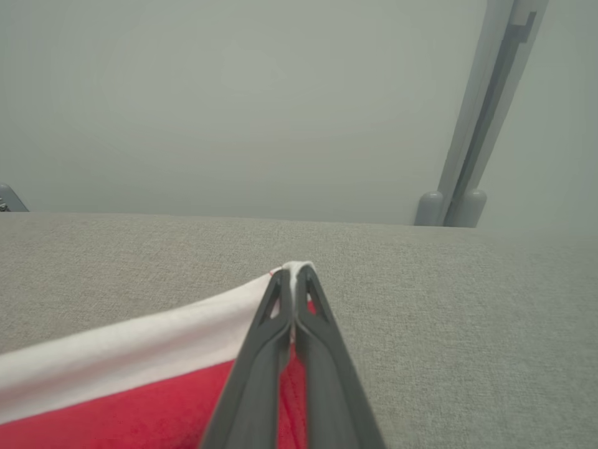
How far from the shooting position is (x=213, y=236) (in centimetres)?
28.3

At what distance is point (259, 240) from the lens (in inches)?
10.70

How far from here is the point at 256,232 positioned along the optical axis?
0.927 feet

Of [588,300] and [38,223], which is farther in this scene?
[38,223]

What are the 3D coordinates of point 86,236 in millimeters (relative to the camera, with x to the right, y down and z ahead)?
(-209, 12, 294)

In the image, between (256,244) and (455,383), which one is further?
(256,244)

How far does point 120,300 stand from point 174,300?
0.042 metres

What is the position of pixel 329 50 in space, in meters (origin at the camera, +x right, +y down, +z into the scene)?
(0.034, -0.196, 0.364)

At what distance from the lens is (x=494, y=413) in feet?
0.482

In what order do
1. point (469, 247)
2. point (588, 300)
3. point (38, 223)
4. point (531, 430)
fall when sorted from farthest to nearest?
point (38, 223)
point (469, 247)
point (588, 300)
point (531, 430)

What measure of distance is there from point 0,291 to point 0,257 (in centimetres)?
5.7

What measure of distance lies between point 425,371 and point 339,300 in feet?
0.222

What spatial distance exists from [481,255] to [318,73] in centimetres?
27.3

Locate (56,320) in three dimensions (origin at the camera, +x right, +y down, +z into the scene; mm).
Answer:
(-175, 69, 209)

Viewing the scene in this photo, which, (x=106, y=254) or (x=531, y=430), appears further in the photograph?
(x=106, y=254)

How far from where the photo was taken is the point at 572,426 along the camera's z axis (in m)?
0.140

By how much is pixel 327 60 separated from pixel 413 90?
10.9cm

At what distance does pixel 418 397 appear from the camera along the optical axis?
155 mm

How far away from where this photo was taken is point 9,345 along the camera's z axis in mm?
193

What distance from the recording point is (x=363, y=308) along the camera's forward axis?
0.203 m

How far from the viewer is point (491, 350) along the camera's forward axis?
174mm

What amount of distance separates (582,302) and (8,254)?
47.3 cm

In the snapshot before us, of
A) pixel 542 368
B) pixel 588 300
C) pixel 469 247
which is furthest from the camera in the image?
pixel 469 247
